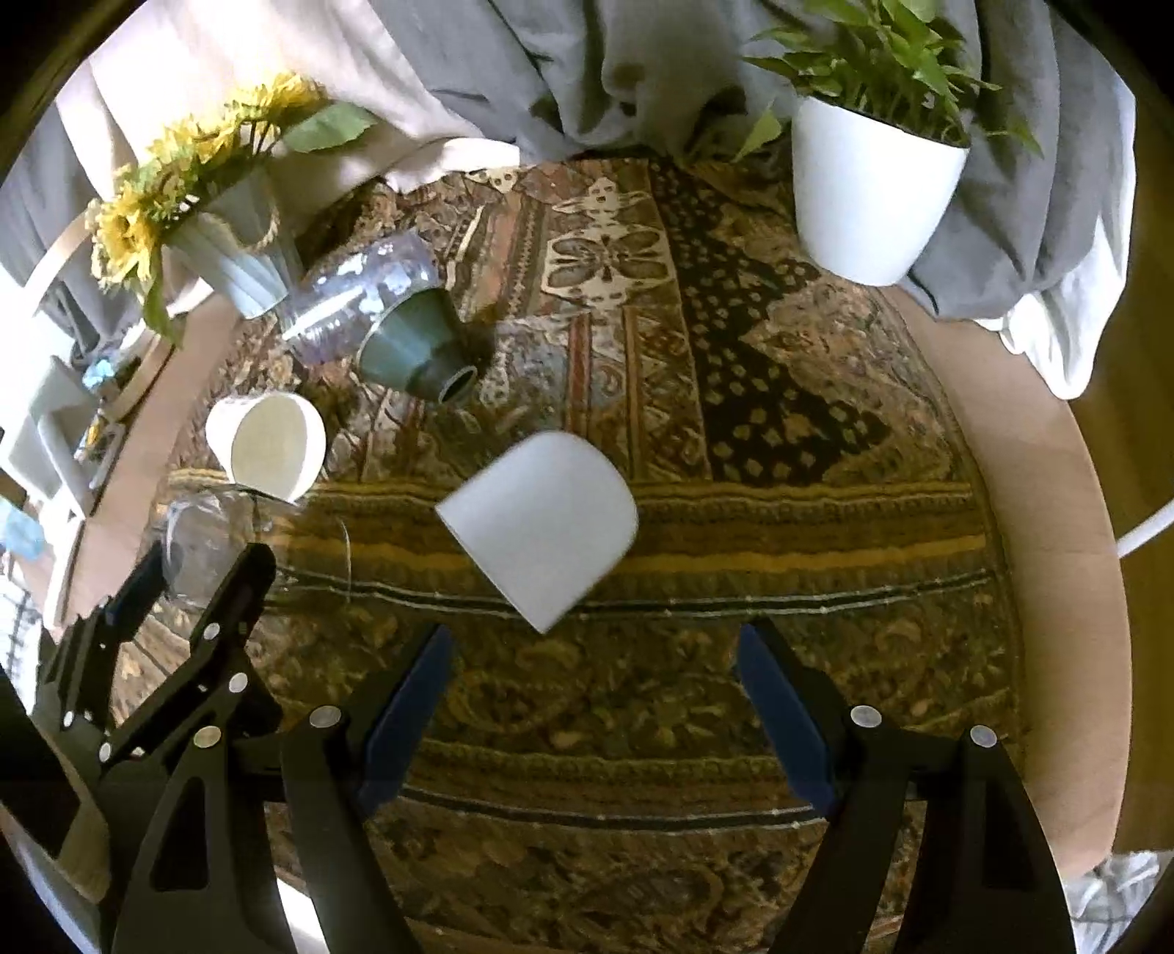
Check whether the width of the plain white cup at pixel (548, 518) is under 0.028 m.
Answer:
No
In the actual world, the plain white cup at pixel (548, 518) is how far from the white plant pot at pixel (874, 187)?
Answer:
30.5 cm
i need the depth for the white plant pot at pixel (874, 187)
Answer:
That's 20.5 cm.
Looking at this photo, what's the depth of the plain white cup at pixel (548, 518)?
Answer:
It's roughly 16.3 cm from the lens.
